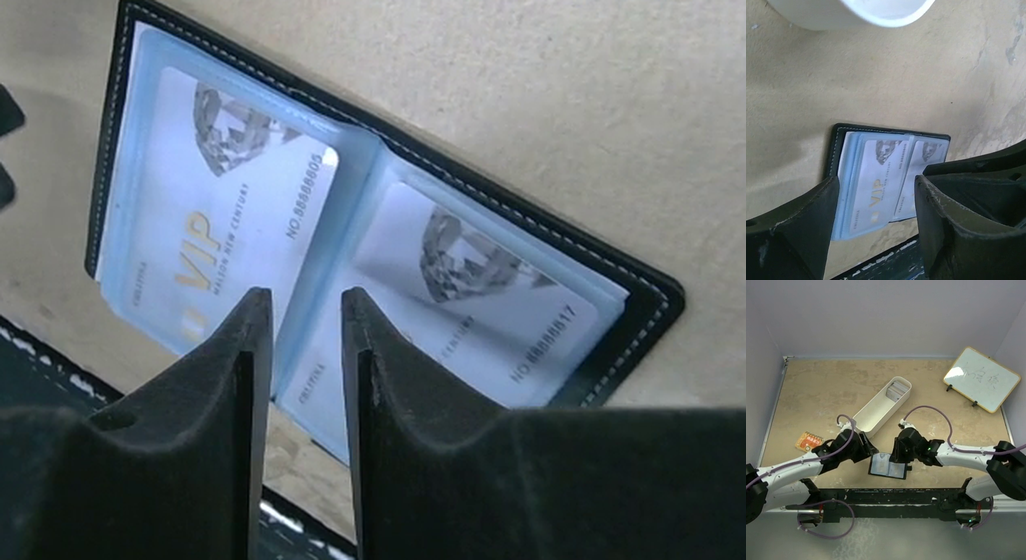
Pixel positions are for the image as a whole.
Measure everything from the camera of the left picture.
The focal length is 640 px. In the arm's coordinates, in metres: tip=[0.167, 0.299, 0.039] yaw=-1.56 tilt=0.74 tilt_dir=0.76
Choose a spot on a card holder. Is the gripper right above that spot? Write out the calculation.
Card holder: pixel (353, 196)
Going straight down, the gripper lands at: (342, 273)
Offset right in the picture ~ 0.003 m
Offset up in the picture ~ 0.021 m
Picture right, in the arm's axes = (cos(yaw), sin(yaw)) = (cos(-1.56), sin(-1.56)) = (0.011, -1.000)
Picture up, in the arm's axes = (-sin(yaw), cos(yaw)) = (1.000, 0.011)
Move = offset right * picture right + offset up * picture up = 0.003 * (0.011, -1.000) + 0.021 * (1.000, 0.011) = (0.021, -0.003) m
Goal = tip + move = (0.167, 0.299) + (0.021, -0.003) = (0.188, 0.296) m
Length of the move = sqrt(0.021**2 + (-0.003)**2) = 0.021 m
Lined up (within 0.02 m)? 0.021 >= 0.02, so no
